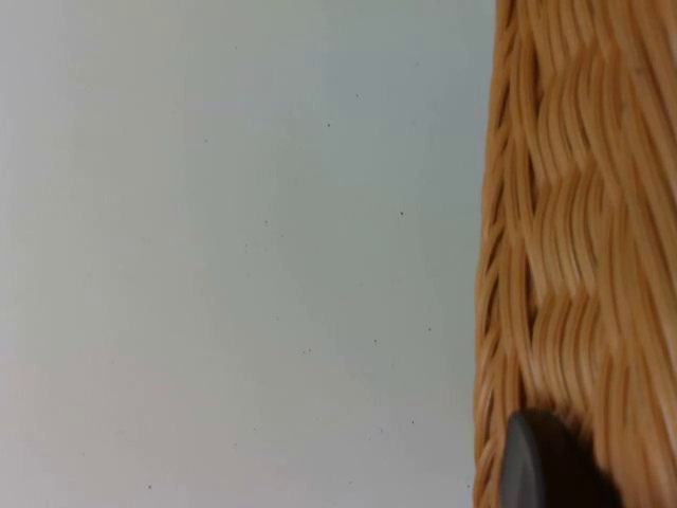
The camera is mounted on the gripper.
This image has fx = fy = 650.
Please report the distance between the lens and the spot at (257, 214). Measure in mm. 297 millimetres
Length of the straight line joining the spot at (162, 493) and the spot at (257, 214), in mm? 125 millimetres
If I drew a straight line from the spot at (202, 241) to the spot at (230, 78), how long would it be, in mm? 80 millimetres
is the spot at (202, 241) further away than 180 millimetres from cam
Return a boolean. true
How far away from the viewer does the spot at (475, 242) sit, in mm? 288 millimetres
Is the spot at (458, 322) at less than 150 millimetres from the camera? Return a boolean. false
Estimate how far the spot at (475, 242) lies from the spot at (465, 442) in the physical scene. Measure in mm. 90 millimetres
